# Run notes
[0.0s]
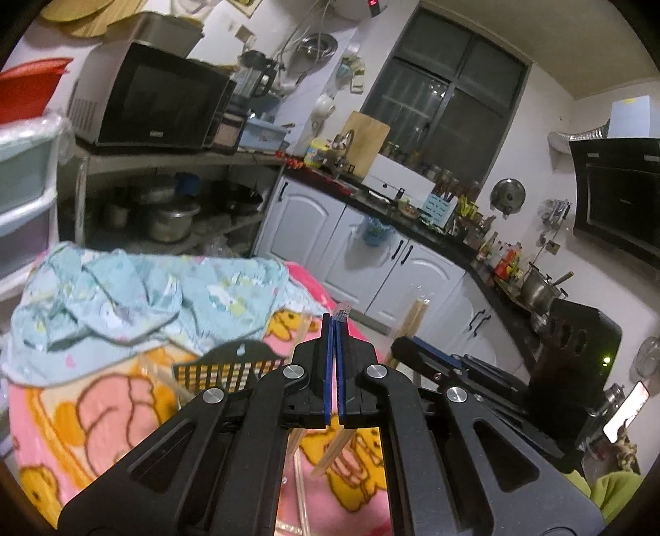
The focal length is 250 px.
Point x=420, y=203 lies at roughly 181.5 centimeters from the camera.
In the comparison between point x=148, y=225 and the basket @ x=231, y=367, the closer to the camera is the basket @ x=231, y=367.
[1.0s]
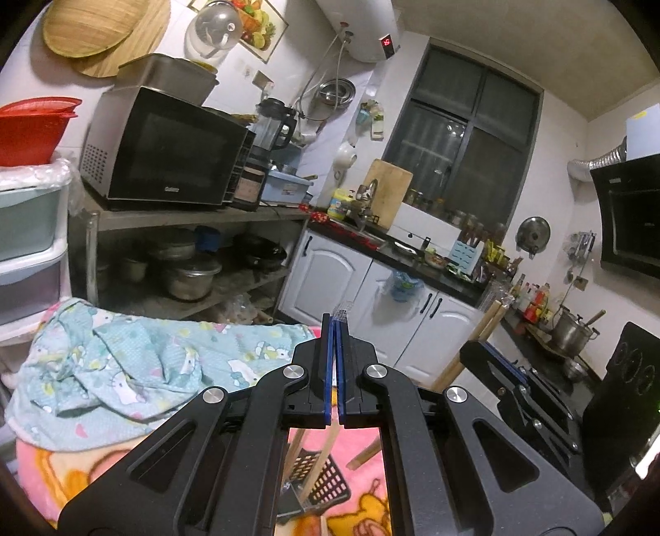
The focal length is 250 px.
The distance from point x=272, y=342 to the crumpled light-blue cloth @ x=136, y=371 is 34.5 centimeters.
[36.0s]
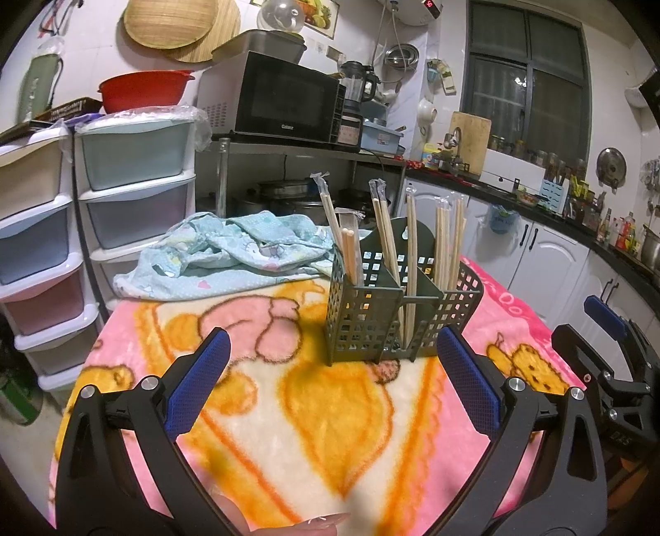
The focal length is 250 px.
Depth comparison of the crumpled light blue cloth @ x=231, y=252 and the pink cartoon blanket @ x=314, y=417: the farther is the crumpled light blue cloth.
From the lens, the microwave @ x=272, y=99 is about 62.7 centimeters away.
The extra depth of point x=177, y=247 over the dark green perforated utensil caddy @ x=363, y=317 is 16.7 centimeters.
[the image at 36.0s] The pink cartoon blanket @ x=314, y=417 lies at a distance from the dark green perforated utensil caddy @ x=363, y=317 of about 11.4 centimeters.
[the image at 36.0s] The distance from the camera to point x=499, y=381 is 6.6 centimeters.
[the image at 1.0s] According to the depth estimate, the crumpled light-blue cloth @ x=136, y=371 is 30.2 centimeters from the camera.
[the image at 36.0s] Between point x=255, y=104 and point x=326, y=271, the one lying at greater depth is point x=255, y=104.
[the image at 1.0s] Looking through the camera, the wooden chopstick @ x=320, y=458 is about 24.7 centimeters away.
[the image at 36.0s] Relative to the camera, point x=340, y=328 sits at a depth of 26.0 centimeters.
